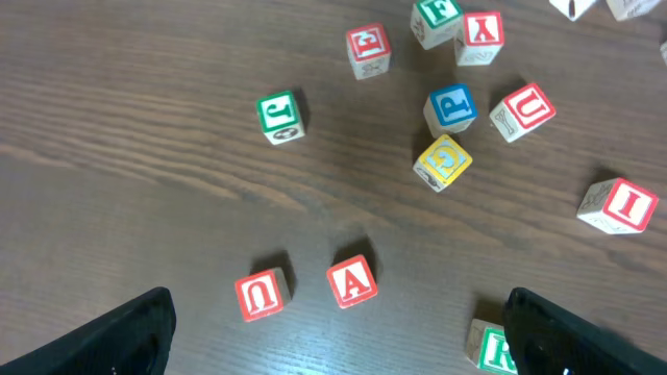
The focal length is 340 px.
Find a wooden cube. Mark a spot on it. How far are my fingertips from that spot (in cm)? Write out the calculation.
Where the fingertips would meet: at (332, 307), depth ≈ 9.5 cm
Wooden cube: at (369, 50), depth ≈ 27.4 cm
Ahead = object depth - fingertip depth = 27.4 - 9.5 = 17.9 cm
Right of the fingertips ≈ 2.8 cm
Down from the fingertips ≈ -14.5 cm
Total distance = sqrt(ahead^2 + right^2 + down^2) = sqrt(17.9^2 + 2.8^2 + (-14.5)^2) = 23.2 cm
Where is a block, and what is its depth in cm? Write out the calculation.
Position in the image: (617, 207)
Opposite edges: (605, 231), (629, 183)
Span in the image = sqrt((629 - 605)^2 + (231 - 183)^2) = 54 px
Physical span ≈ 4.0 cm
Depth = focal length * physical span / span in the image = 340 * 4.0 / 54 = 25.2 cm
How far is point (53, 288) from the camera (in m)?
0.290
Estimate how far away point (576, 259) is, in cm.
26.3
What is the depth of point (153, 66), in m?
0.320
